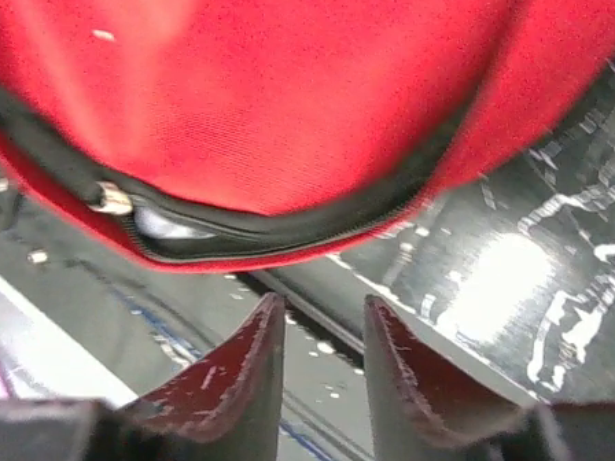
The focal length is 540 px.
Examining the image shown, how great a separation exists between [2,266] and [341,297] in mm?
251

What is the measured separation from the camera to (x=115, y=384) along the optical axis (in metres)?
0.357

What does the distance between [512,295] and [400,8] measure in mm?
136

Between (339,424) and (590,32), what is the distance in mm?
223

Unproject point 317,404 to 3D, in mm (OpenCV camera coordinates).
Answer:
(6, 93, 289)

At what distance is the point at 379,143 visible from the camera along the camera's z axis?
0.158 metres

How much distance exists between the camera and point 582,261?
20.8 centimetres

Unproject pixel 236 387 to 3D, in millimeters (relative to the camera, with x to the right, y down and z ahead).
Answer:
(-12, 26, 89)

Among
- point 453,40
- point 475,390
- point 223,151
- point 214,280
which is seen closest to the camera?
point 475,390

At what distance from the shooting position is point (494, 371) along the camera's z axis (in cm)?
24.0

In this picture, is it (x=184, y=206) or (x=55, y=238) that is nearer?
(x=184, y=206)

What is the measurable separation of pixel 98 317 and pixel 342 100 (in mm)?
251

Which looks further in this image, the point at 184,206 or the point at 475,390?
the point at 184,206

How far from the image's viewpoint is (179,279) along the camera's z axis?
0.307 metres

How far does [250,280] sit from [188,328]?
0.057m

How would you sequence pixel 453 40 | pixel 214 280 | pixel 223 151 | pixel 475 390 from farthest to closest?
1. pixel 214 280
2. pixel 223 151
3. pixel 453 40
4. pixel 475 390

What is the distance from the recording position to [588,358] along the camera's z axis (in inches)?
8.61

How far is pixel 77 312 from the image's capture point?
1.155 ft

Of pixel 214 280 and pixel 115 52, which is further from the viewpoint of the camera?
pixel 214 280

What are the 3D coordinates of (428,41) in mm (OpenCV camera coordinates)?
(33, -51, 142)

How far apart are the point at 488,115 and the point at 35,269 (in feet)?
1.048

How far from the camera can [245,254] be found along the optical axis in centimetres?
21.2

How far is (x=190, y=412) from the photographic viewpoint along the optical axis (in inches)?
3.13
